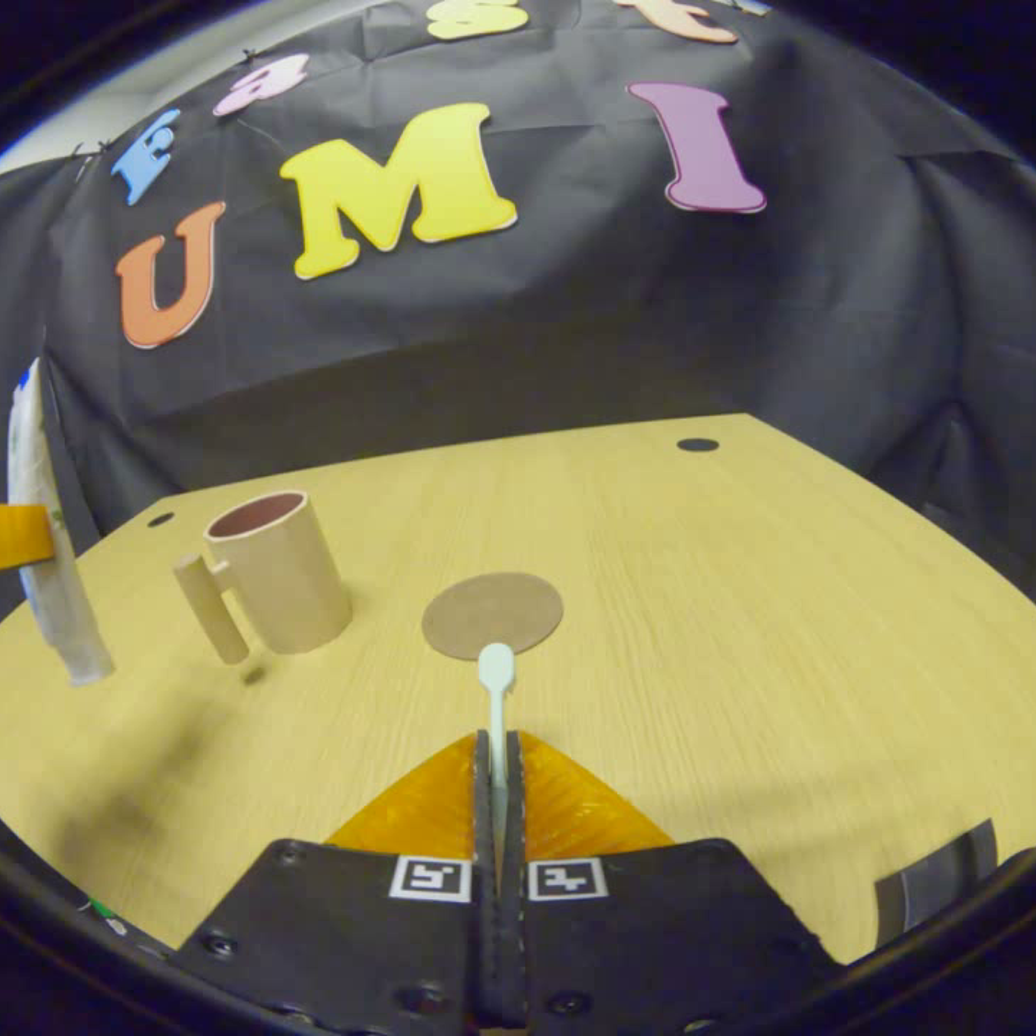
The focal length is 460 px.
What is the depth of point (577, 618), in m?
0.262
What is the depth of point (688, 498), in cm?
39.0
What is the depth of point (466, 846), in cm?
7.6
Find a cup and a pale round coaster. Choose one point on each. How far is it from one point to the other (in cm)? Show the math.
Cup: at (275, 566), depth ≈ 23.4 cm
Pale round coaster: at (498, 609), depth ≈ 28.2 cm
Gap in the image plane ≈ 12.8 cm
Depth gap = 28.2 - 23.4 = 4.8 cm
Straight-line distance = √(gap in the image plane² + depth gap²) = √(12.8² + 4.8²) = 13.7 cm
